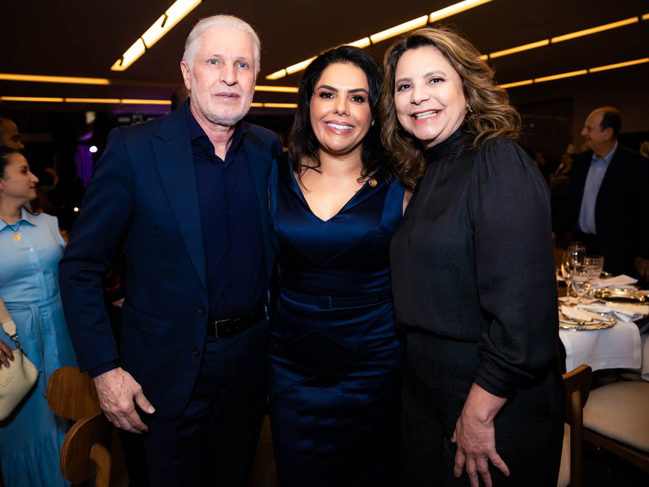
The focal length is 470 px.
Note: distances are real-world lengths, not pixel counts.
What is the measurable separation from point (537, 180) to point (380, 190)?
0.77 m

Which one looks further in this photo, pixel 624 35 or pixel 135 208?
pixel 624 35

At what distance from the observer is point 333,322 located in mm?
1817

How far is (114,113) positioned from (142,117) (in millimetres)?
759

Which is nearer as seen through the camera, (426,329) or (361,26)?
(426,329)

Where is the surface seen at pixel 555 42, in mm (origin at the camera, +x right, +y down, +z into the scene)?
(3547, -3088, 7291)

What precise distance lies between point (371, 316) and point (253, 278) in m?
0.48

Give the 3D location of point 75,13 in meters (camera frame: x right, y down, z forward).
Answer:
(-2.76, -2.55, 5.11)

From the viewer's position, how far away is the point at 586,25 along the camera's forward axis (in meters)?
6.45

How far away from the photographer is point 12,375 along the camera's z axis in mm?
1980

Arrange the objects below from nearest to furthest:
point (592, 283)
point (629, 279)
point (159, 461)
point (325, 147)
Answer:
point (159, 461) → point (325, 147) → point (592, 283) → point (629, 279)

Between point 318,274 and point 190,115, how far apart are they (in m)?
0.77

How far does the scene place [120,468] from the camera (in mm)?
1862

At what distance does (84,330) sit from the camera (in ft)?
4.73

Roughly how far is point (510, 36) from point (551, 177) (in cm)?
413

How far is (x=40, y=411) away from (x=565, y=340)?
2.56 metres

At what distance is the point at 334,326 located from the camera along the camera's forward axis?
1.82m

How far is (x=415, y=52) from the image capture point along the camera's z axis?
4.82ft

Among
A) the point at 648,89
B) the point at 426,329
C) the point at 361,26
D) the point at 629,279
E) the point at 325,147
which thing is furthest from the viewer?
the point at 648,89

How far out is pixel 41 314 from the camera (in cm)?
226

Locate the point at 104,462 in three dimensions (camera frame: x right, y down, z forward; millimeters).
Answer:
(-573, 571, 1205)

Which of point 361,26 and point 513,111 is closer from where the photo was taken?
point 513,111

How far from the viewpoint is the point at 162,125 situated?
1.62 metres
